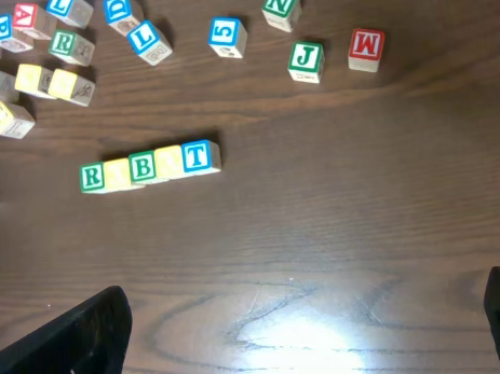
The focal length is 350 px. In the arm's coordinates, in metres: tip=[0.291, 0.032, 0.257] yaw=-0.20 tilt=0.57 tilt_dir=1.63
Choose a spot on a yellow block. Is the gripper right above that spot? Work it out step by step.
Yellow block: pixel (63, 83)
Going straight down, the gripper lands at: (338, 245)
Offset right in the picture: about -0.305 m
Offset up in the picture: about 0.174 m
Picture right, in the arm's axes = (cos(yaw), sin(yaw)) = (cos(-0.20), sin(-0.20)) = (0.980, -0.199)
Picture up, in the arm's axes = (-sin(yaw), cos(yaw)) = (0.199, 0.980)
Move = offset right * picture right + offset up * picture up = -0.305 * (0.980, -0.199) + 0.174 * (0.199, 0.980) = (-0.264, 0.231) m
New position = tip + move = (0.291, 0.032) + (-0.264, 0.231) = (0.027, 0.263) m
Distance to move = sqrt((-0.264)^2 + 0.231^2) = 0.351 m
Lined up (within 0.02 m)? 0.351 >= 0.02, so no
